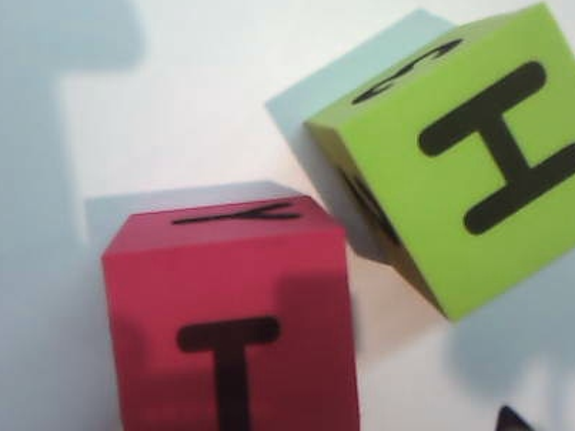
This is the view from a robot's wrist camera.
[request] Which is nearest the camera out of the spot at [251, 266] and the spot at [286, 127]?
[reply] spot at [251, 266]
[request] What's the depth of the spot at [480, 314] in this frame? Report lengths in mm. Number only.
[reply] 195
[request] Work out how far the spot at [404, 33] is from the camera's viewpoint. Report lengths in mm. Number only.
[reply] 177
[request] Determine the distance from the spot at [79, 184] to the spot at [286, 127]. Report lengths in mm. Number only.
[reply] 58
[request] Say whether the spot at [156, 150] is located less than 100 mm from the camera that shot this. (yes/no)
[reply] no
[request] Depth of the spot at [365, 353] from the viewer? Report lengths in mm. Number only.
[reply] 194
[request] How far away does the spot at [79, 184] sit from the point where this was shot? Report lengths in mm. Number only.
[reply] 176
